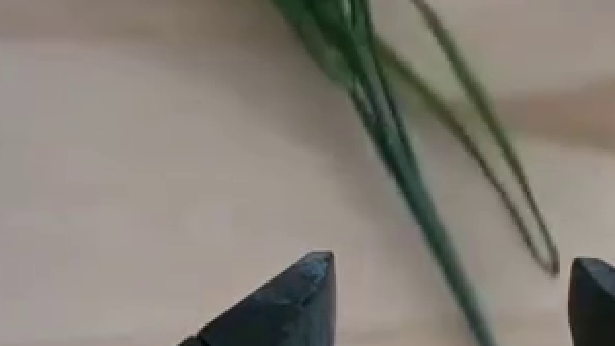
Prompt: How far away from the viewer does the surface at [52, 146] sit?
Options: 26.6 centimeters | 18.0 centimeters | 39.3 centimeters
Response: 18.0 centimeters

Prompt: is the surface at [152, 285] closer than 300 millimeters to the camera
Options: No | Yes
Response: Yes

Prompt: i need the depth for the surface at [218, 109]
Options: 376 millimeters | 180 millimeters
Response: 180 millimeters

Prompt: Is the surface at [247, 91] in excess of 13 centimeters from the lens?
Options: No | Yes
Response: Yes

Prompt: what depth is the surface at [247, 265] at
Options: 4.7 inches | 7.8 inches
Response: 7.8 inches

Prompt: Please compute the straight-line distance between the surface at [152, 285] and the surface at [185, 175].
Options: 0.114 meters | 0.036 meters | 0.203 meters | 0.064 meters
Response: 0.036 meters

